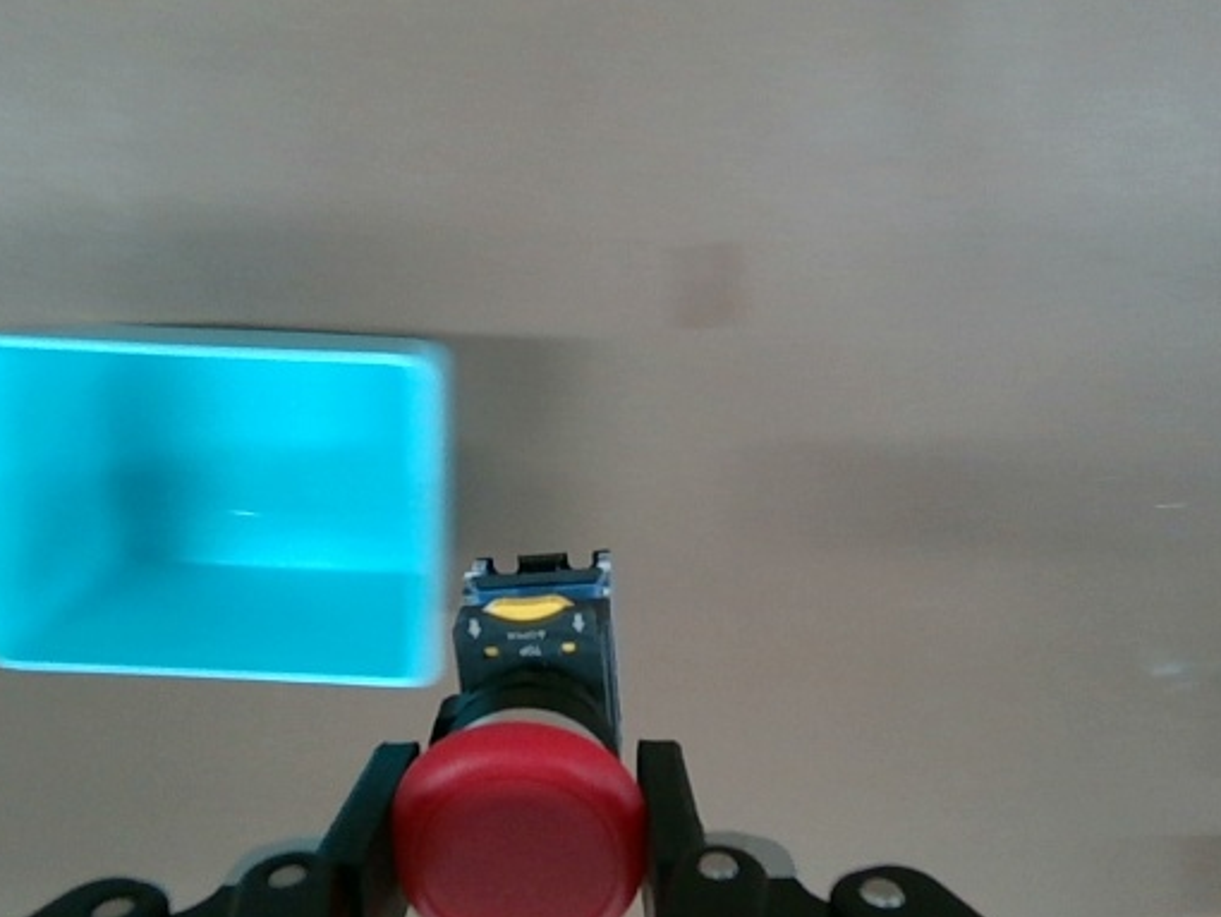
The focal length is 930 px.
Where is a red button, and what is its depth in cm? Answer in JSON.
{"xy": [518, 817], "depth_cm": 12.7}
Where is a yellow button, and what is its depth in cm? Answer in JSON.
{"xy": [523, 611], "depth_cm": 16.1}
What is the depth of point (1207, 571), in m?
0.362
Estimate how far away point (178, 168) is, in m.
0.322
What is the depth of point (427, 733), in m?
0.383
